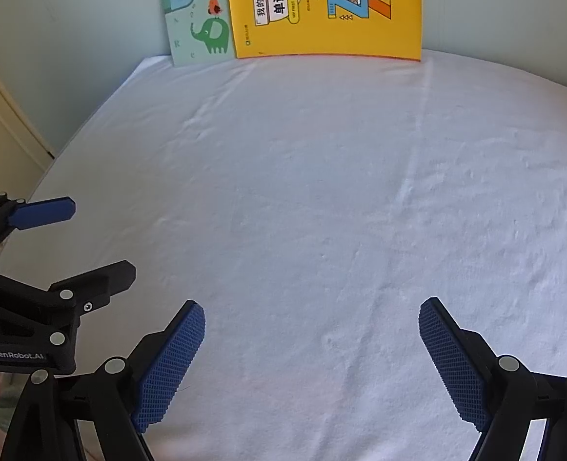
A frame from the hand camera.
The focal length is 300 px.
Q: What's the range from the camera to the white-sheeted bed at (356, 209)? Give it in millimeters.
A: Around 259 mm.
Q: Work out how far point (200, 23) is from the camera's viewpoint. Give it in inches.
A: Around 18.4 in.
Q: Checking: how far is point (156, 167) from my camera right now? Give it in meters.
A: Around 0.367 m.
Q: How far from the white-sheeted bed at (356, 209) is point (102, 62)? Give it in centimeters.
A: Around 94.1 cm.
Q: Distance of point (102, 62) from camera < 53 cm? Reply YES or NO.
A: NO.
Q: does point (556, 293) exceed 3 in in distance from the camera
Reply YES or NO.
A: YES.
